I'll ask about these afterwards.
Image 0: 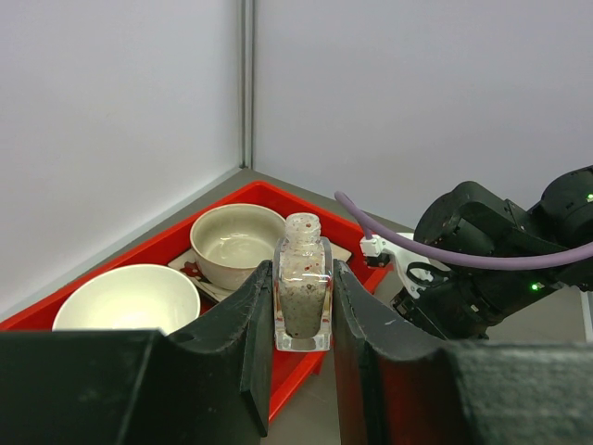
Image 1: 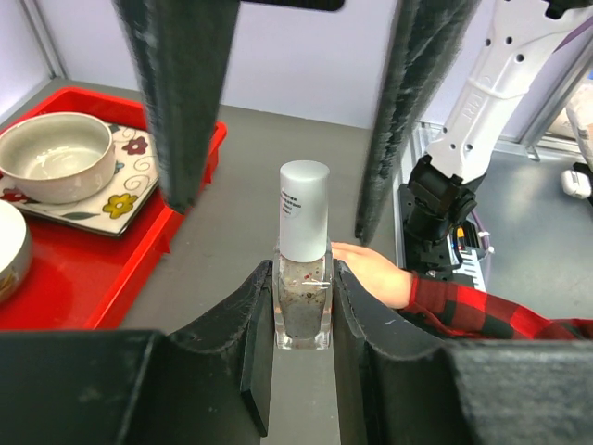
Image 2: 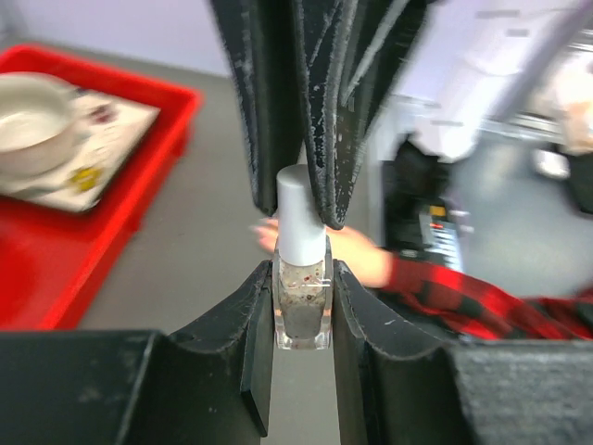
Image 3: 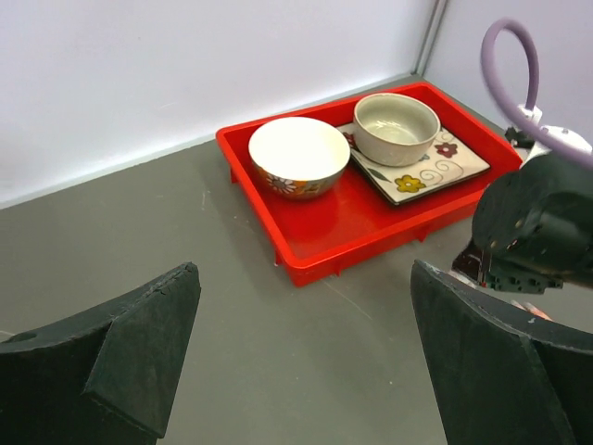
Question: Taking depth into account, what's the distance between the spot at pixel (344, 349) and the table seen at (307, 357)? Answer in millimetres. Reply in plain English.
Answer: Best guess: 47 mm.

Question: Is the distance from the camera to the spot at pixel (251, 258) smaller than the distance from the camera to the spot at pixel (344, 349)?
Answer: No

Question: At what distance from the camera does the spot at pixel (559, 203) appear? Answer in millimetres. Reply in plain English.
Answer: I'd say 201 mm.

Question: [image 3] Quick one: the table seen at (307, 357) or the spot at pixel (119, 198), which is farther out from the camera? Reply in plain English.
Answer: The spot at pixel (119, 198) is the farther one.

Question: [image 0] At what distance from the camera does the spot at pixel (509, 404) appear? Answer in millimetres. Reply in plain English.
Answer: That's 29 mm.

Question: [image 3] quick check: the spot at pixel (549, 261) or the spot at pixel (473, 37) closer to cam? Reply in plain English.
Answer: The spot at pixel (549, 261) is in front.

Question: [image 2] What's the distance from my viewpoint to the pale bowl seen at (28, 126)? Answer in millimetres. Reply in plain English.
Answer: 496 mm or so.

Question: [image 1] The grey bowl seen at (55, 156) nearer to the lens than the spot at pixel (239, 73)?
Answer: Yes

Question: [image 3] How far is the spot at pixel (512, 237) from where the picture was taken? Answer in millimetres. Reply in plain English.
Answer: It's about 215 mm away.

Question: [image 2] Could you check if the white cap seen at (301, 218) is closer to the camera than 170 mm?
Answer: Yes

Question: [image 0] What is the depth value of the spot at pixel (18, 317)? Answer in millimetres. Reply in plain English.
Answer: 394 mm.

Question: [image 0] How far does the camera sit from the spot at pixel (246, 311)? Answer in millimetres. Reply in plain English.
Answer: It's 94 mm away.

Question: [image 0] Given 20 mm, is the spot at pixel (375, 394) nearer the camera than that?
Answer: No

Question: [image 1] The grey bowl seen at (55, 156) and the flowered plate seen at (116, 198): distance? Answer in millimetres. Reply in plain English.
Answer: ~126 mm

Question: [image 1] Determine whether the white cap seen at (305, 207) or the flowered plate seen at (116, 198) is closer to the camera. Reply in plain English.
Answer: The white cap, I think.

